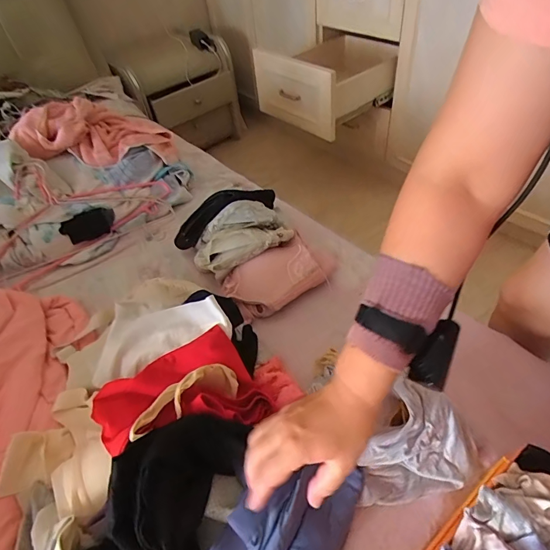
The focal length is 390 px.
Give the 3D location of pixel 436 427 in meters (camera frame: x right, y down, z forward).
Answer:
(0.191, 0.180, 0.460)

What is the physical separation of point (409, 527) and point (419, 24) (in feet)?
4.464

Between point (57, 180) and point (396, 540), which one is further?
point (57, 180)

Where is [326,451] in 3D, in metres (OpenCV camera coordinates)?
(0.045, 0.157, 0.345)

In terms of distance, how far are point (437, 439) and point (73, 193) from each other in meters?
0.793

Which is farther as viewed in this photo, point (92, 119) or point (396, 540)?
point (92, 119)

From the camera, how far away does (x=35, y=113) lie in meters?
0.808

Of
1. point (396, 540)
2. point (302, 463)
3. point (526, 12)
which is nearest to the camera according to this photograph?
point (526, 12)

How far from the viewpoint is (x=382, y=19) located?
1243mm

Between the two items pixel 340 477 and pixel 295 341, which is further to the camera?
pixel 295 341

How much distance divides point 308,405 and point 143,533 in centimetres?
19.0

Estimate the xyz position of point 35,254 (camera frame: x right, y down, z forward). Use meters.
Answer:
(-0.475, -0.041, 0.772)

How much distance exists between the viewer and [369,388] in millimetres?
352

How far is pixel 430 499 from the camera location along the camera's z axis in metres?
0.447

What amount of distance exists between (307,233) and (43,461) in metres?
0.557

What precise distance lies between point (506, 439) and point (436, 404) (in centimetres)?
20.2

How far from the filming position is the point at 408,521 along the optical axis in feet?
1.435

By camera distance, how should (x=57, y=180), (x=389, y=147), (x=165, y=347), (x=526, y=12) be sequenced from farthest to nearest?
(x=389, y=147) → (x=57, y=180) → (x=165, y=347) → (x=526, y=12)

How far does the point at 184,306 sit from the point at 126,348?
9.3 cm

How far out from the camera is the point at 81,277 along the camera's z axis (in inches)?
29.89

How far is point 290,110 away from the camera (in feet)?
4.239

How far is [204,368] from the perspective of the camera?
1.513ft

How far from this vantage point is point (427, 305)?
1.152 ft
